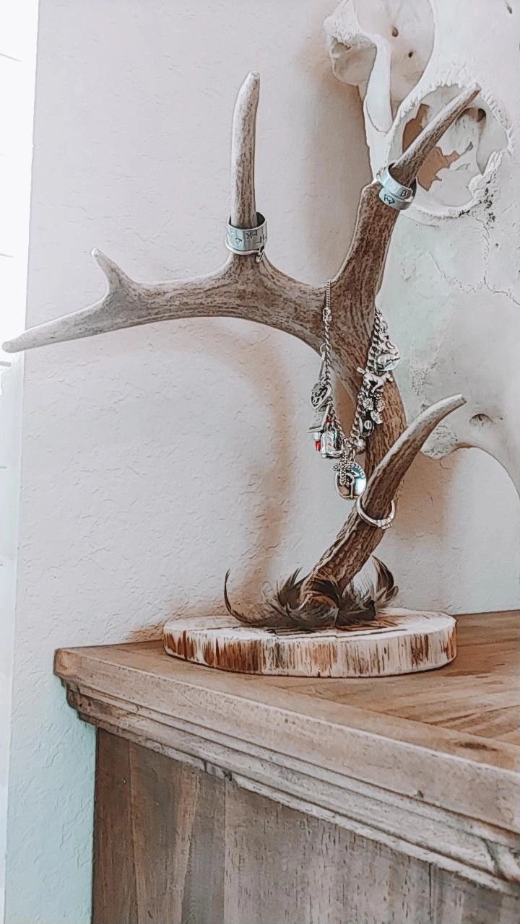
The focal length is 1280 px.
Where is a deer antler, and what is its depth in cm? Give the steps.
Location: (290, 317)
Edge pixels: (240, 92), (369, 554)
Size in pixels = √((369 - 240)² + (554 - 92)²) = 480 px
Actual size ≈ 25.1 cm
Distance from the camera = focal length · actual size / size in pixels = 1280 · 25.1 / 480 = 66.9 cm
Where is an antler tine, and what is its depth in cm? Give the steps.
Location: (379, 498)
Edge pixels: (302, 596), (455, 395)
Size in pixels = √((455 - 302)² + (596 - 395)²) = 253 px
Actual size ≈ 13.3 cm
Distance from the camera = focal length · actual size / size in pixels = 1280 · 13.3 / 253 = 67.3 cm
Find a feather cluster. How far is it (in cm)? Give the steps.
Location: (322, 601)
Edge pixels: (231, 614), (396, 590)
Size in pixels = √((396 - 231)² + (614 - 590)²) = 167 px
Actual size ≈ 8.6 cm
Distance from the camera = focal length · actual size / size in pixels = 1280 · 8.6 / 167 = 65.9 cm
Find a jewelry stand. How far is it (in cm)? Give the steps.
Location: (318, 646)
Edge pixels: (165, 646), (454, 646)
Size in pixels = 454 - 165 = 289 px
Actual size ≈ 13.8 cm
Distance from the camera = focal length · actual size / size in pixels = 1280 · 13.8 / 289 = 61.1 cm
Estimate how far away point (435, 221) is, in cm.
74.9
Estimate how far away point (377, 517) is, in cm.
67.6
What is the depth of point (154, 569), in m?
0.727
